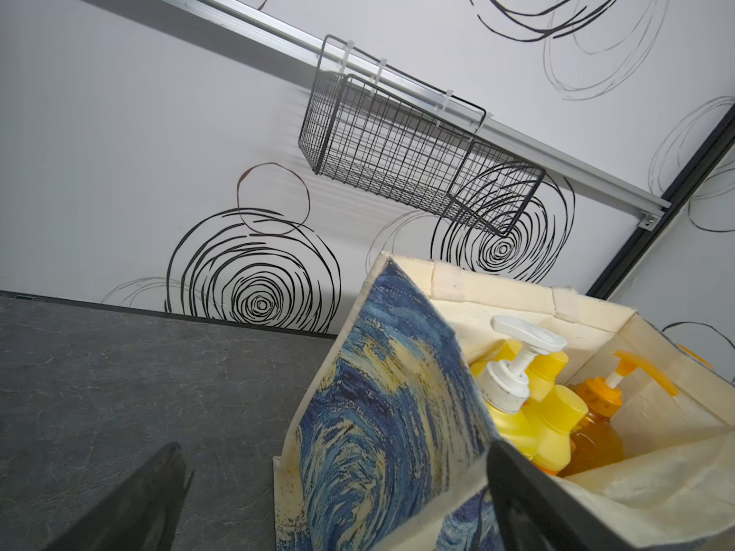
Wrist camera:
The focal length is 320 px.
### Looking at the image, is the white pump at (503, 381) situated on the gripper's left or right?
Right

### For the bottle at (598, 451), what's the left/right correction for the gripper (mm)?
Right: 264 mm

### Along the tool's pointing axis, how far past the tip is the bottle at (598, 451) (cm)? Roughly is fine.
Approx. 14 cm

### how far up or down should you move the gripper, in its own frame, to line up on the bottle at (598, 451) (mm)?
Down: 206 mm

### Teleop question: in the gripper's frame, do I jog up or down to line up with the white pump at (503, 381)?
Down

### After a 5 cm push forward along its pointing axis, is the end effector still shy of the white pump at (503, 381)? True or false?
True

